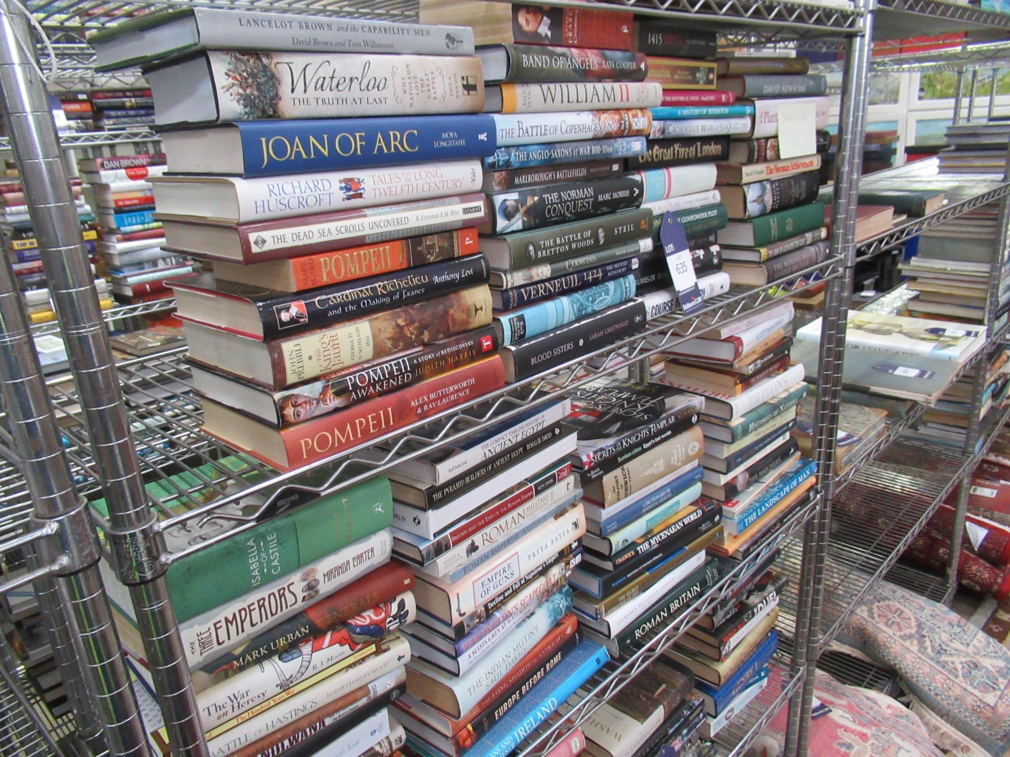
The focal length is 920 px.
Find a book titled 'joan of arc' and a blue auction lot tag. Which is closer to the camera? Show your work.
Book titled 'joan of arc': pixel (325, 144), depth ≈ 67.2 cm
Blue auction lot tag: pixel (680, 263), depth ≈ 100.7 cm
Depths: 67.2 < 100.7
Closer: book titled 'joan of arc'
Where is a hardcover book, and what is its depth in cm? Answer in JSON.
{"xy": [264, 36], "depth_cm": 62.8}
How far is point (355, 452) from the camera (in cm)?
71.7
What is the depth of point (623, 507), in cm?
104.3
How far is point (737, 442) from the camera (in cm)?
119.4
